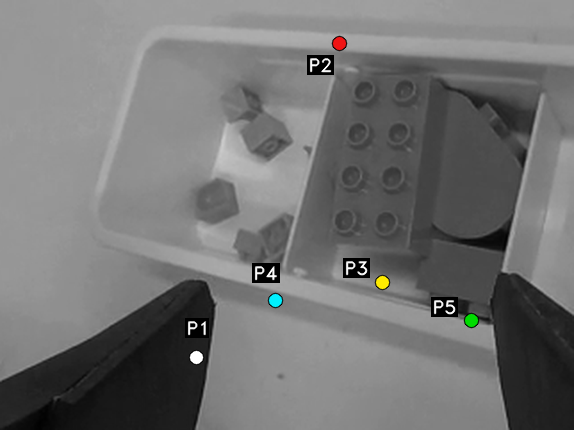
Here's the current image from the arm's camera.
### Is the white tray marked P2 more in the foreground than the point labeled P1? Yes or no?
no

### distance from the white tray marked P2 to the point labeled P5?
4.4 inches

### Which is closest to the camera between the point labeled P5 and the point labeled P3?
the point labeled P5

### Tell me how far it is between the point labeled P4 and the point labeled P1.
7.4 inches

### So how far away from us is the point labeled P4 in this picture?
12.9 inches

